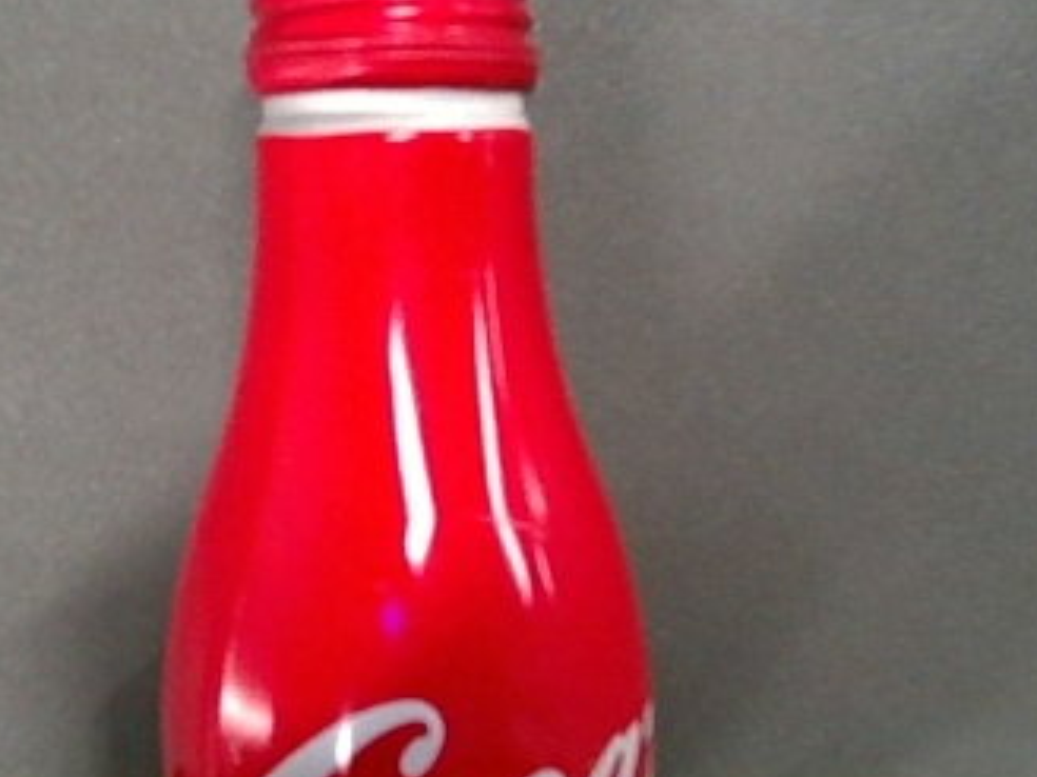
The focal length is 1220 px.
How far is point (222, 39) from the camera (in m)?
0.138
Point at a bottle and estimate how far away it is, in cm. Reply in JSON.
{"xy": [406, 664], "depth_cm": 10.5}
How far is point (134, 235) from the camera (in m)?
0.141
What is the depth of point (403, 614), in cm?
10.5
